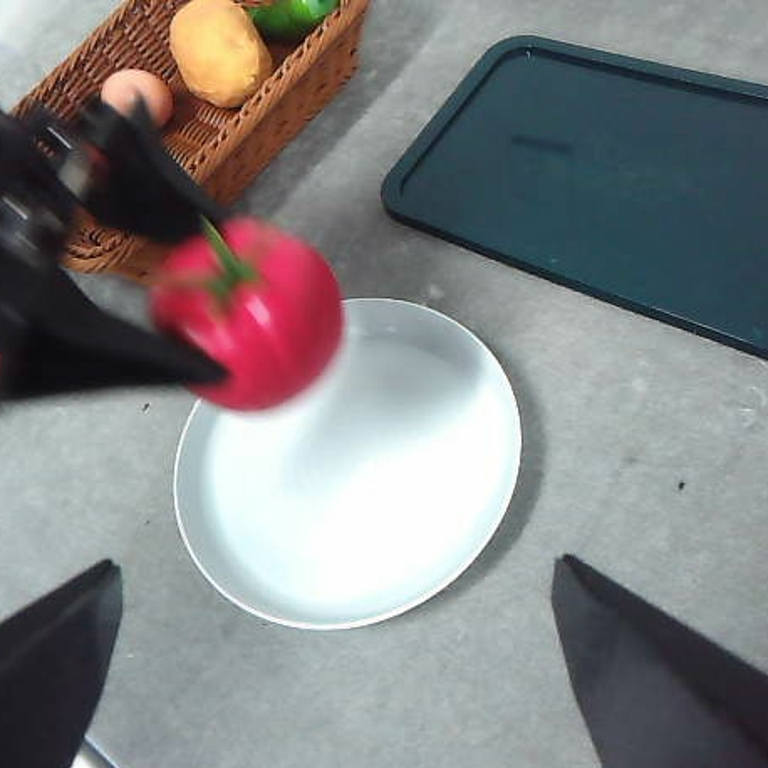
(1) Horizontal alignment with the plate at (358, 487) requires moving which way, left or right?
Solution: Right.
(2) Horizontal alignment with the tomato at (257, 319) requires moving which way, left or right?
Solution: Left.
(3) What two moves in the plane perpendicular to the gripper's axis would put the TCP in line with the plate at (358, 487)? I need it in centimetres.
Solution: 1.0 centimetres right / 11.1 centimetres down.
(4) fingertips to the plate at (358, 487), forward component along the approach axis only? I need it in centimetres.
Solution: 24.3 centimetres.
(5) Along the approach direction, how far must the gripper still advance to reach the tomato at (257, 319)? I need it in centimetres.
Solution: 14.8 centimetres.
